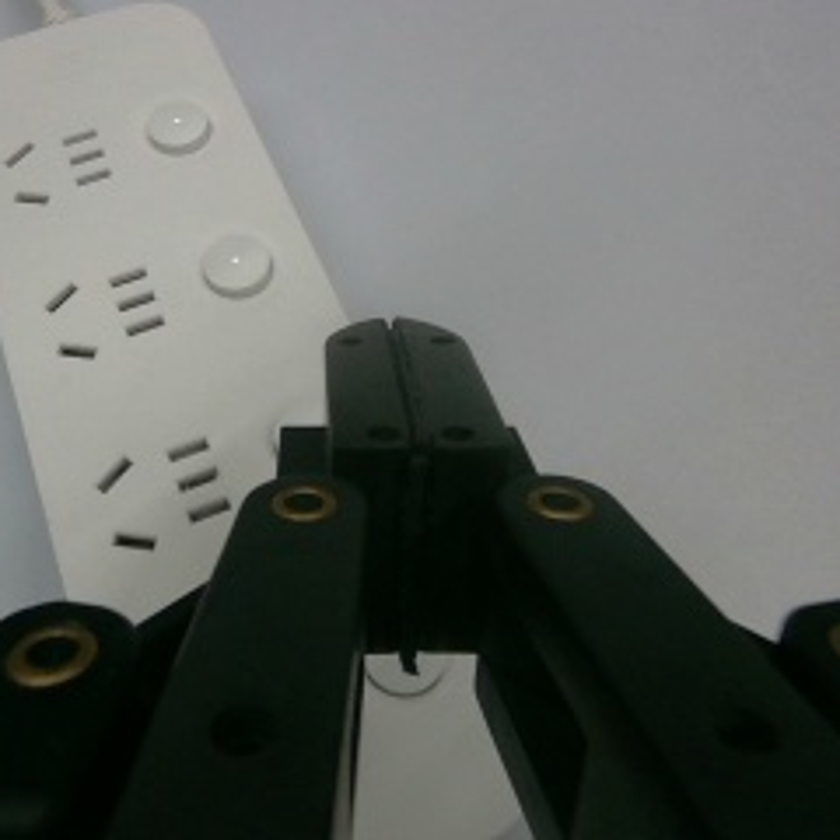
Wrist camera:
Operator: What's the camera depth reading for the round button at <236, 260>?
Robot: Its depth is about 16.1cm.
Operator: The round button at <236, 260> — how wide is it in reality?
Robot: It measures about 1.5cm.
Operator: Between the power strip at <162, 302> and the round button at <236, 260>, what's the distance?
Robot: I get 1.8cm.
